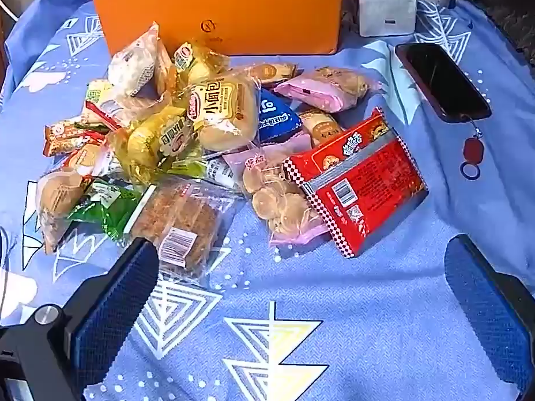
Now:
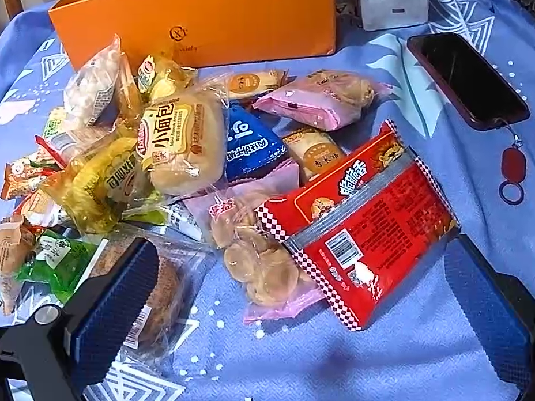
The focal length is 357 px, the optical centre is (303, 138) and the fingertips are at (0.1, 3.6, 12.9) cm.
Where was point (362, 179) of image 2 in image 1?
[358, 145]
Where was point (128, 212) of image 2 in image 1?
[173, 165]
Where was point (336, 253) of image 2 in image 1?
[339, 195]
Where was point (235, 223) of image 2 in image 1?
[264, 173]
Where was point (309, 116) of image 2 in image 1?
[318, 100]
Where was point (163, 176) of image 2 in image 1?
[212, 134]
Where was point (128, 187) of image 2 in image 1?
[176, 144]
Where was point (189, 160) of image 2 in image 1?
[234, 124]
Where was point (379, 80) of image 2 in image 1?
[371, 77]
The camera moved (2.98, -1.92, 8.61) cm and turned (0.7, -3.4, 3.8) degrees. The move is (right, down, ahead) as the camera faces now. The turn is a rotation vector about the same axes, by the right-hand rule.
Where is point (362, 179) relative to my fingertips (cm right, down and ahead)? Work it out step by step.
Match in image 1: (358, 145)
Lens distortion: small
Corrected for the turn = (358, 145) rotated by (-0.7, 3.4, -3.8) degrees = (380, 145)
Disparity in y = 145 − 179 = -34 px
Pixels from centre = 145 − 138 = 7 px
Depth = (focal length × move down − pixels from centre × move ahead) ÷ disparity = (357 × (-1.92) − 7 × 8.61) ÷ (-34) = (-685.44 − 60.27) ÷ (-34) = -745.71 ÷ (-34) = 21.9 cm
Right of the camera = (x − centre x) × depth ÷ focal length = (362 − 303) × 21.9 ÷ 357 = 3.6 cm
Down from the camera = (y − centre y) × depth ÷ focal length = (179 − 138) × 21.9 ÷ 357 = 2.5 cm
Offset = (right, down, depth) − fingertips = (3.6, 2.5, 21.9) − (0.1, 3.6, 12.9) = (3.5, -1.1, 9.0) cm
Is that point where the fingertips would close? no
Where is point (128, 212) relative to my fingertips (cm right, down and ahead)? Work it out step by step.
Match in image 1: (173, 165)
Lens distortion: too large to triangulate
Depth by eye ≈ 24.0 cm
Right of the camera ≈ -13.1 cm
Down from the camera ≈ 5.5 cm
Offset = (right, down, depth) − fingertips = (-13.1, 5.5, 24.0) − (0.1, 3.6, 12.9) = (-13.2, 1.9, 11.1) cm
Is that point where the fingertips would close? no
